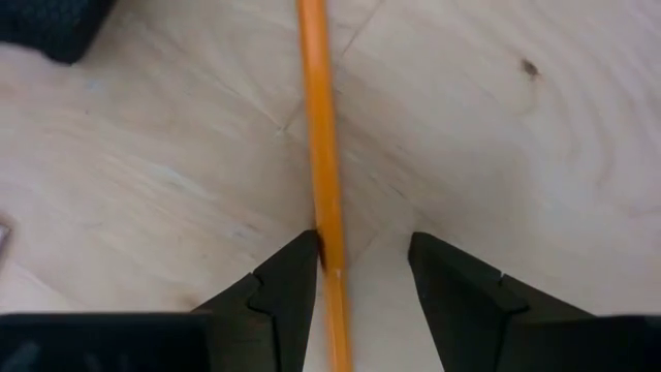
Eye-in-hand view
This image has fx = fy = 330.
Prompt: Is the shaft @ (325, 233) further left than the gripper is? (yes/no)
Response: Yes

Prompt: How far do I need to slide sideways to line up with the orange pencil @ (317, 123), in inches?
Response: left by 0.6

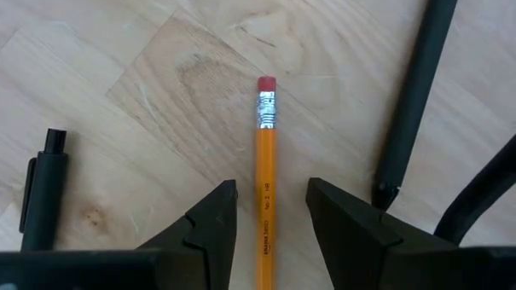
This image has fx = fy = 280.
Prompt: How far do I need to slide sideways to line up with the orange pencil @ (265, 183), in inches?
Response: left by 0.1

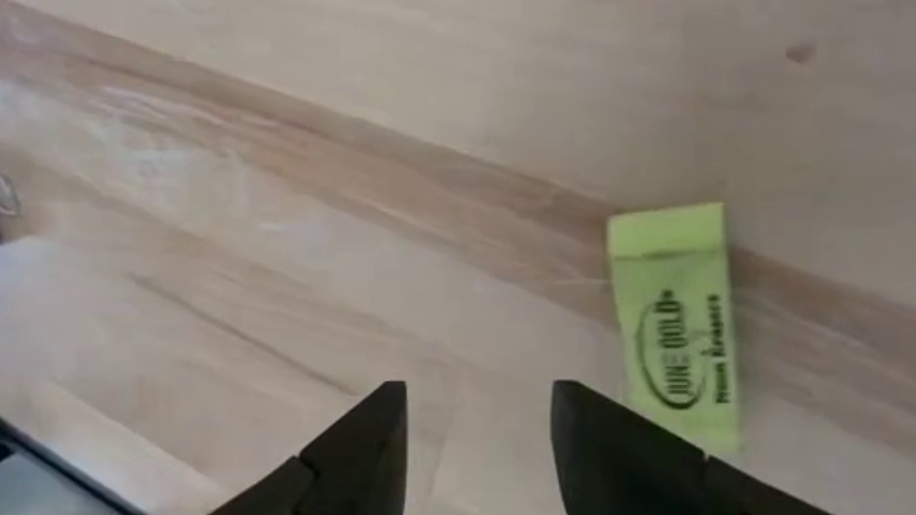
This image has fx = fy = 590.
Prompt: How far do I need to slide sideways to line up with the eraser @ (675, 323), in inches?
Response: right by 1.5

